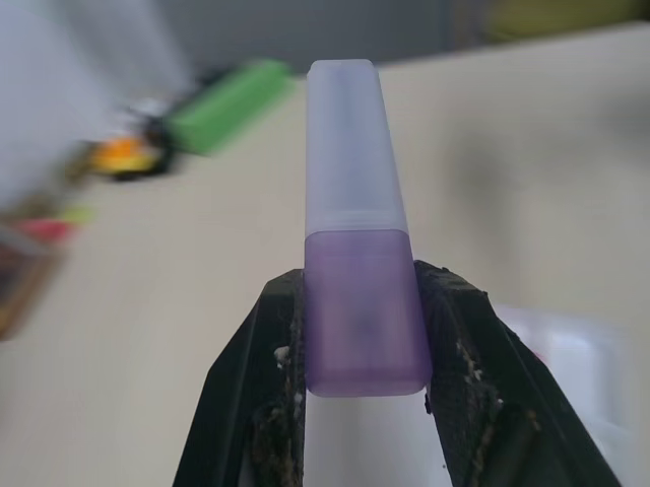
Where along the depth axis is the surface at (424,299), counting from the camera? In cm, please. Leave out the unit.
9
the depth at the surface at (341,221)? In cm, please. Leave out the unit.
11
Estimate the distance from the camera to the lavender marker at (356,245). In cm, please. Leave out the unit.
10
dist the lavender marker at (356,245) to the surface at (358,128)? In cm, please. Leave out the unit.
5
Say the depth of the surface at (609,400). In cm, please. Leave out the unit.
21
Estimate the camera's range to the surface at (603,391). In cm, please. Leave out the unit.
22
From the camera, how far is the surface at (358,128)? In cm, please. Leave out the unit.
13
